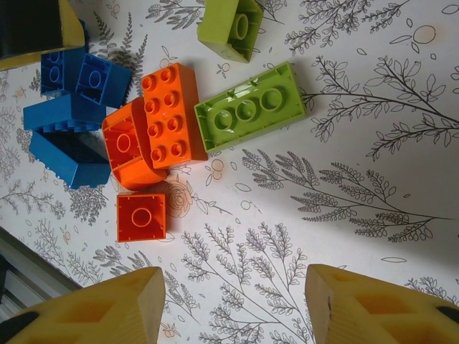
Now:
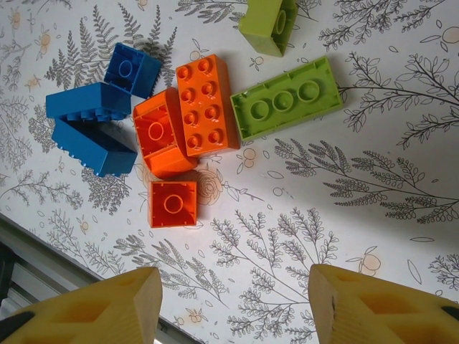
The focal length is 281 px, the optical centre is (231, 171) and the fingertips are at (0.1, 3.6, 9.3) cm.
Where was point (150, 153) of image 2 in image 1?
[118, 165]
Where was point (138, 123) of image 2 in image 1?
[106, 135]
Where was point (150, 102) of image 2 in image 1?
[119, 113]
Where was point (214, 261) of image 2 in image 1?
[185, 276]
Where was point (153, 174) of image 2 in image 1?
[123, 186]
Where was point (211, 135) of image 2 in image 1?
[174, 147]
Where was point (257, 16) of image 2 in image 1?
[214, 21]
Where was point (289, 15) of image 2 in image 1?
[252, 19]
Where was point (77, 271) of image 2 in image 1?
[64, 280]
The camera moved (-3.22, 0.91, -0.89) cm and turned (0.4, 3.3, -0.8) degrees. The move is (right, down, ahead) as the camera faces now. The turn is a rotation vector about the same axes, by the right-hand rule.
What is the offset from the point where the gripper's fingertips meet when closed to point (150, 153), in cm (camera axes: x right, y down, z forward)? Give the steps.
Match in image 1: (118, 165)
Lens distortion: small
Corrected for the turn = (118, 165) rotated by (-0.4, -3.3, 0.8) degrees = (99, 165)
Shift in x = 99 − 150 = -51 px
Pixels from centre = 99 − 231 = -132 px
Depth = (focal length × move right − pixels from centre × move ahead) / shift = (281 × (-3.22) − (-132) × (-0.89)) / (-51) = (-904.82 − 117.48) / (-51) = -1022.3 / (-51) = 20.0 cm
Right of the camera = (x − centre x) × depth / focal length = (150 − 231) × 20.0 / 281 = -5.8 cm
Down from the camera = (y − centre y) × depth / focal length = (153 − 171) × 20.0 / 281 = -1.3 cm
From the fingertips = (right, down, depth) − fingertips = (-5.8, -1.3, 20.0) − (0.1, 3.6, 9.3) = (-5.9, -4.9, 10.7) cm
Between the fingers? no
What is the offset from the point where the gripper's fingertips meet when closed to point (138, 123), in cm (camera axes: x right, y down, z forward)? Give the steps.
Match in image 1: (106, 135)
Lens distortion: small
Corrected for the turn = (106, 135) rotated by (-0.4, -3.3, 0.8) degrees = (87, 134)
Shift in x = 87 − 138 = -51 px
Pixels from centre = 87 − 231 = -144 px
Depth = (focal length × move right − pixels from centre × move ahead) / shift = (281 × (-3.22) − (-144) × (-0.89)) / (-51) = (-904.82 − 128.16) / (-51) = -1032.98 / (-51) = 20.3 cm
Right of the camera = (x − centre x) × depth / focal length = (138 − 231) × 20.3 / 281 = -6.7 cm
Down from the camera = (y − centre y) × depth / focal length = (123 − 171) × 20.3 / 281 = -3.5 cm
From the fingertips = (right, down, depth) − fingertips = (-6.7, -3.5, 20.3) − (0.1, 3.6, 9.3) = (-6.8, -7.1, 11.0) cm
Between the fingers? no
